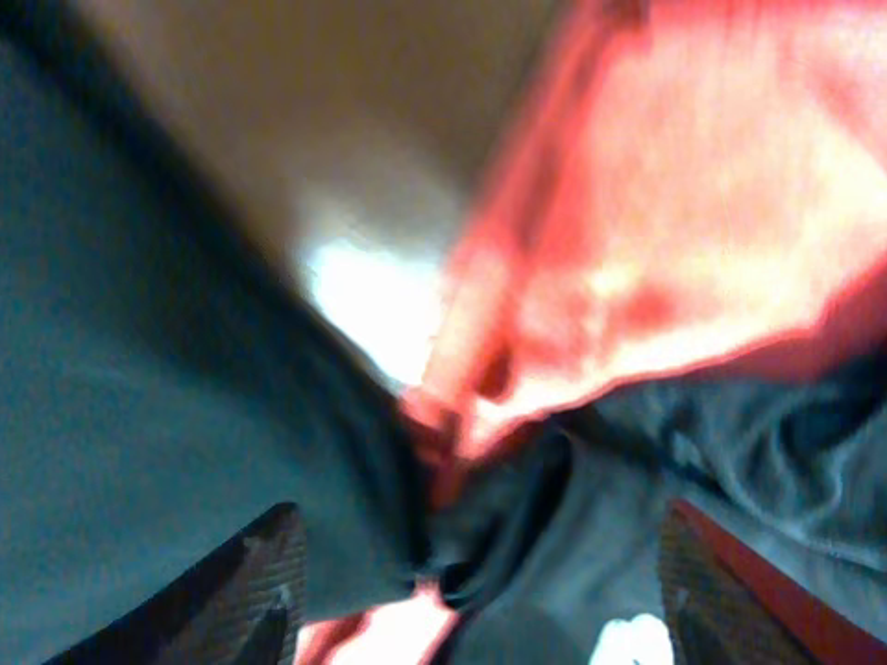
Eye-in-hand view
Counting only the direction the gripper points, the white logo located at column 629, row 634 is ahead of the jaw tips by 43 millimetres.
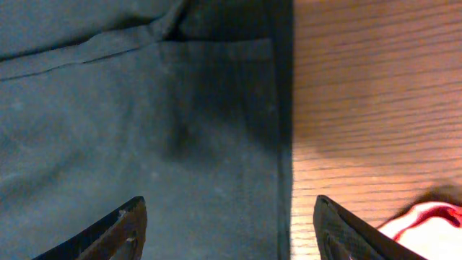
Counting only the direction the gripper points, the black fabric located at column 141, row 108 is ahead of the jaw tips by 45 millimetres.
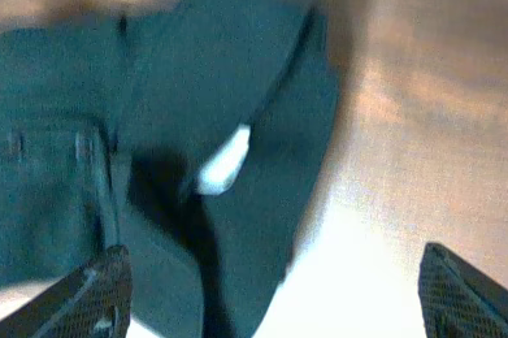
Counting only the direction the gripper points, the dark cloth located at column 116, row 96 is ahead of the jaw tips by 172 millimetres.
